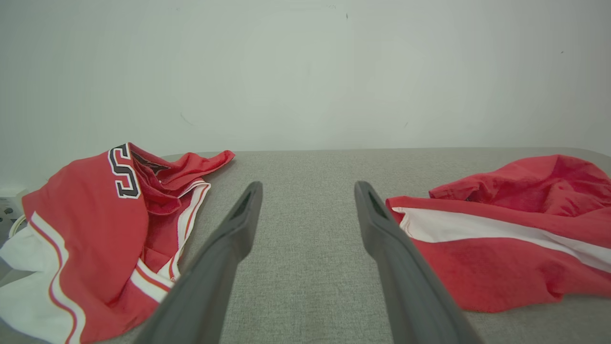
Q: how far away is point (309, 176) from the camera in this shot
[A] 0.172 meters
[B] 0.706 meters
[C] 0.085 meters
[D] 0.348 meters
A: D
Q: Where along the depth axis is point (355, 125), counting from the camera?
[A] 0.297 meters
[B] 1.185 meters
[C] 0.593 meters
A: C
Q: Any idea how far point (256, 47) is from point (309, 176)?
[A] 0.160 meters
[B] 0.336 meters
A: B
